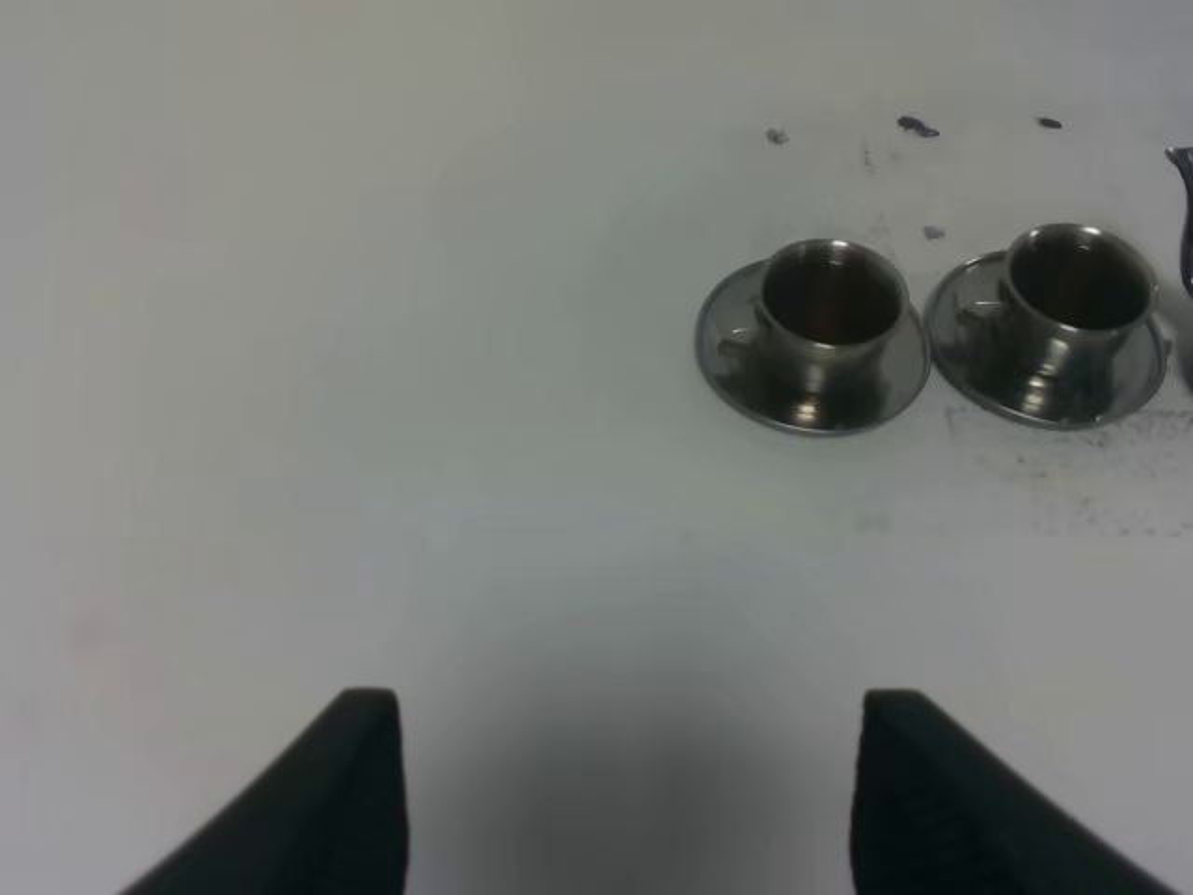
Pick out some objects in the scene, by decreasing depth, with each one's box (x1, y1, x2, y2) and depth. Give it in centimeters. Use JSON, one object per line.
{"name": "metal saucer", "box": [925, 252, 1167, 431], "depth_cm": 46.8}
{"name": "metal saucer", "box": [695, 261, 930, 436], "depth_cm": 45.9}
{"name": "metal cup", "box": [995, 224, 1158, 388], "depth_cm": 45.5}
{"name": "metal cup", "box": [757, 239, 910, 397], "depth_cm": 45.1}

